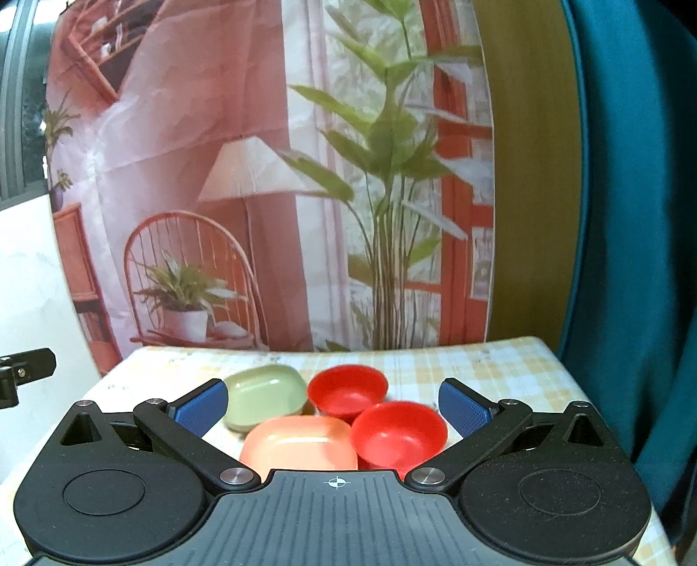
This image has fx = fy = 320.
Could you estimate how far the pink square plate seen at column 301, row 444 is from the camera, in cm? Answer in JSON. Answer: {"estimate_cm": 41.5}
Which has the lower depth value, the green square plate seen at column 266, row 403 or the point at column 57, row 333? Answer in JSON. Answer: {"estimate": "green square plate seen at column 266, row 403"}
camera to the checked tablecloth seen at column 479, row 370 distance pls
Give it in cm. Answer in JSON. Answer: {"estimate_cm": 53.3}
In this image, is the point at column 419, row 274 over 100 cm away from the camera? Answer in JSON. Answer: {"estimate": false}
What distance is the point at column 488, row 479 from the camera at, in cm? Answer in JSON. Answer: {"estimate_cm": 5.2}
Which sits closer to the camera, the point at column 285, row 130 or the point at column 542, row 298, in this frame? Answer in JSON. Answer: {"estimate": "point at column 285, row 130"}
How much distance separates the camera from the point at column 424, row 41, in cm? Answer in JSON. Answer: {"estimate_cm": 44.7}
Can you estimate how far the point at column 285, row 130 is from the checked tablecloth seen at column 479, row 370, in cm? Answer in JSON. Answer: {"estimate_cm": 57.7}
